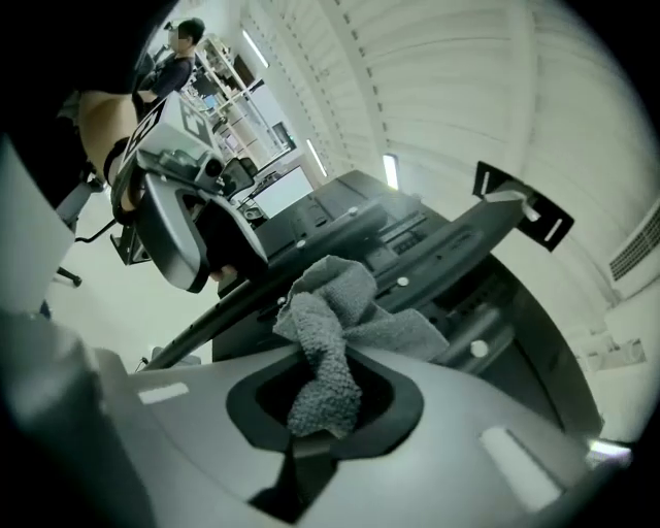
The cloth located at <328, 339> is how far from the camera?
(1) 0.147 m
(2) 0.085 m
2
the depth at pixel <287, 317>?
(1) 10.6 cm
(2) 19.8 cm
1
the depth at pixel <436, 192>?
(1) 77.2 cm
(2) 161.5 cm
2
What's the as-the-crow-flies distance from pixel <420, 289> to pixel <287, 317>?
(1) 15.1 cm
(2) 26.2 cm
1
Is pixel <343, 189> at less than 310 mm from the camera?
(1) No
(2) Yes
1
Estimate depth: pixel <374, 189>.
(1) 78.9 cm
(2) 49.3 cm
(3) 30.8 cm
2
